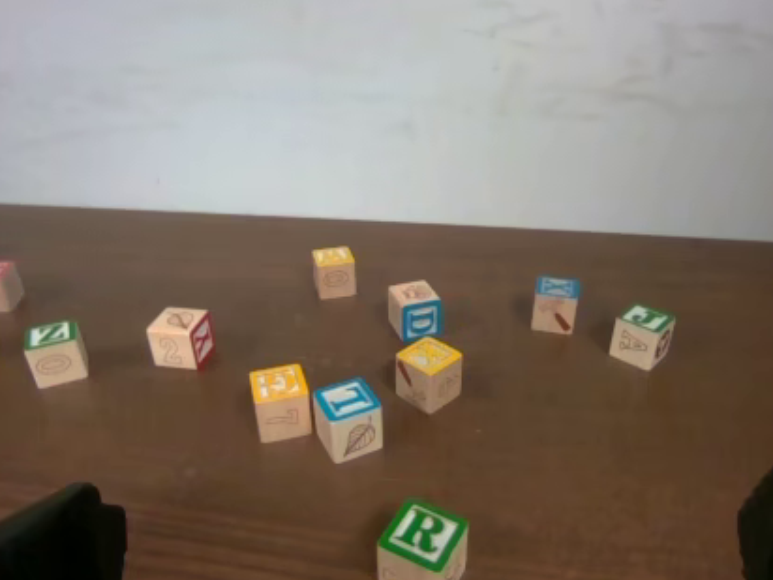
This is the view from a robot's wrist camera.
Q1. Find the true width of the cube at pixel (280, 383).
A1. ~3 cm.

